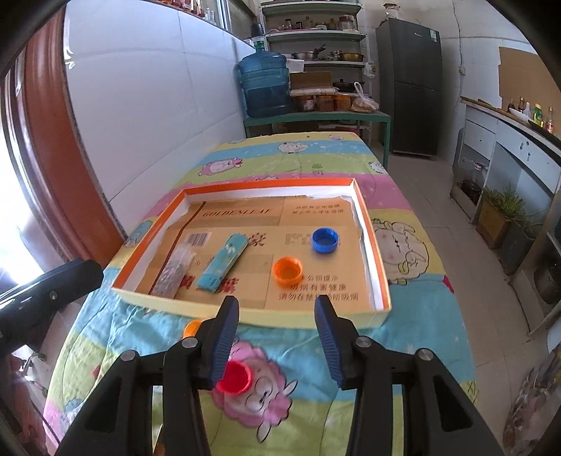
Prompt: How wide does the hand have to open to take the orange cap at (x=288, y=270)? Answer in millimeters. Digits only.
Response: 33

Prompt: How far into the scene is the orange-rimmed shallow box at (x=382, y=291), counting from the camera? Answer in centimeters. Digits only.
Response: 17.2

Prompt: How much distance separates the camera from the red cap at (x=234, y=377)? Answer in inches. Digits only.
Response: 5.9

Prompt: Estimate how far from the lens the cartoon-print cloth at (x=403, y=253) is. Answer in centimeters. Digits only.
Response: 22.9

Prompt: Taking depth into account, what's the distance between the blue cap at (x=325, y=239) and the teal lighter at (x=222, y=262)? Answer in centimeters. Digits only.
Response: 12.2

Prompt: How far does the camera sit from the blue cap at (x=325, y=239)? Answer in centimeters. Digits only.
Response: 25.0

